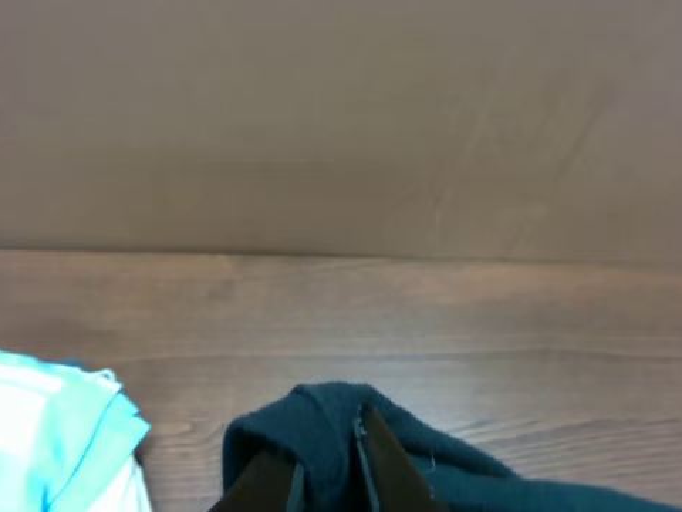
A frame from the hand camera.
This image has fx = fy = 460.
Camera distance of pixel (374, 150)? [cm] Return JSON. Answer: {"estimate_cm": 54.7}
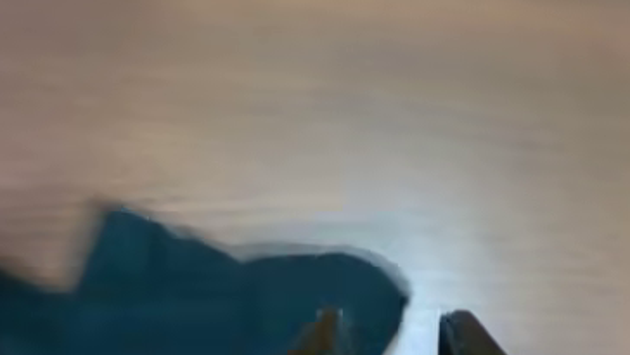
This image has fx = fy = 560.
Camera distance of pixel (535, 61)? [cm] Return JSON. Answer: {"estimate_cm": 47.7}
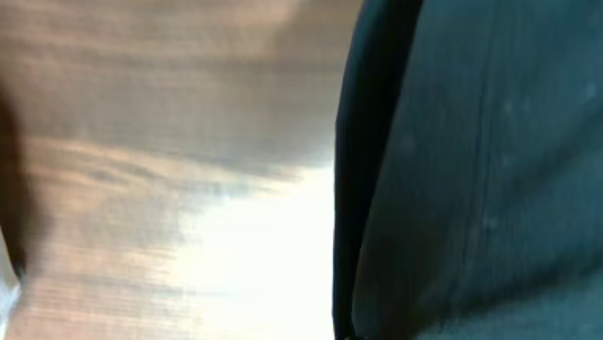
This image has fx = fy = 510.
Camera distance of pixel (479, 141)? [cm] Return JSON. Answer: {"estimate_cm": 19.4}
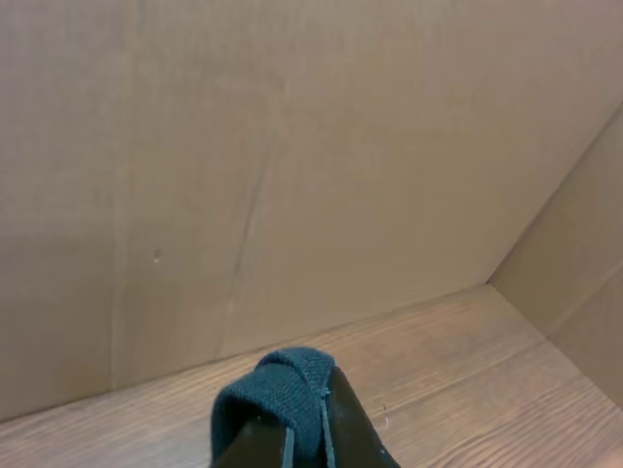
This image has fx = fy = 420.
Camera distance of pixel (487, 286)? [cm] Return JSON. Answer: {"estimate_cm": 98.6}
